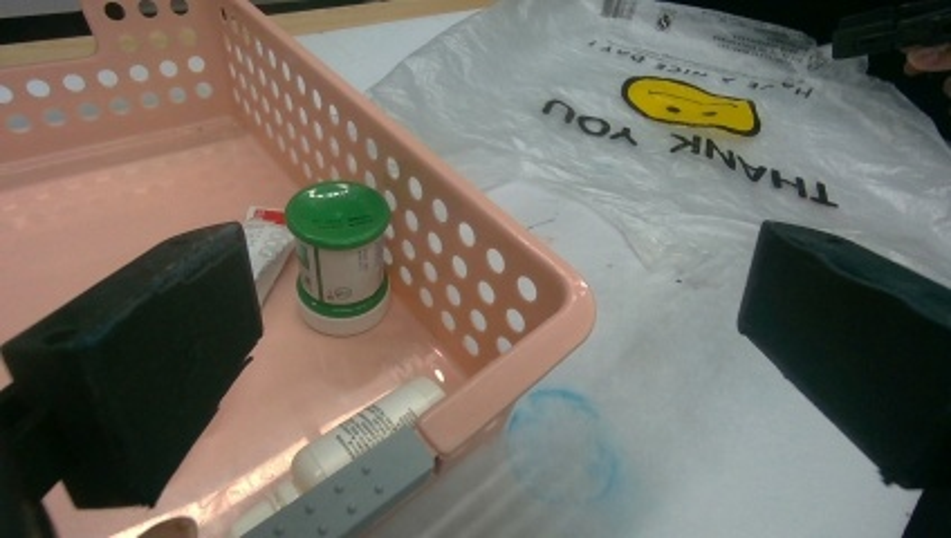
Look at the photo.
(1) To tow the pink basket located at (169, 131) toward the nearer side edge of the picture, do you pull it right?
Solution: No.
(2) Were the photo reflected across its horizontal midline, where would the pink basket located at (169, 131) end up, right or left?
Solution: Left.
